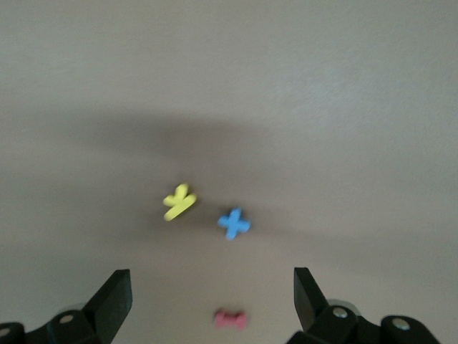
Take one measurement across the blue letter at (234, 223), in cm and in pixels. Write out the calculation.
Physical size ≈ 2.2 cm
Edge pixels: (228, 213), (239, 232)
Size in pixels = √((239 - 228)² + (232 - 213)²) = 22 px
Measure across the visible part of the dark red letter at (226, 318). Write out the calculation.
Physical size ≈ 3.3 cm
Edge pixels: (214, 318), (245, 320)
Size in pixels = √((245 - 214)² + (320 - 318)²) = 31 px
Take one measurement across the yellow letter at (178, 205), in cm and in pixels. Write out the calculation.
Physical size ≈ 2.0 cm
Edge pixels: (171, 195), (183, 212)
Size in pixels = √((183 - 171)² + (212 - 195)²) = 21 px
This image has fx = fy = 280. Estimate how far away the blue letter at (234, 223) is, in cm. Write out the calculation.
Depth = focal length · physical size / size in pixels = 280 · 2.2 / 22 = 28.0 cm
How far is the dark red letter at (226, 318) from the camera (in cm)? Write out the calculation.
Depth = focal length · physical size / size in pixels = 280 · 3.3 / 31 = 29.8 cm
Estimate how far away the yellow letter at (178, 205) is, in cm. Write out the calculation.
Depth = focal length · physical size / size in pixels = 280 · 2.0 / 21 = 26.7 cm
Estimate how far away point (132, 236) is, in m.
0.28
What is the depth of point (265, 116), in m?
0.25
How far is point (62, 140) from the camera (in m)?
0.27
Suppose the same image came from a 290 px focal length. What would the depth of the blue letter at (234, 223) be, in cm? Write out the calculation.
Depth = focal length · physical size / size in pixels = 290 · 2.2 / 22 = 29.0 cm
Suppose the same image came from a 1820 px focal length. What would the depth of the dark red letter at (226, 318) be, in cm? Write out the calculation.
Depth = focal length · physical size / size in pixels = 1820 · 3.3 / 31 = 193.7 cm
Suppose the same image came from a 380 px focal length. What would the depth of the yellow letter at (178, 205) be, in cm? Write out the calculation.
Depth = focal length · physical size / size in pixels = 380 · 2.0 / 21 = 36.2 cm
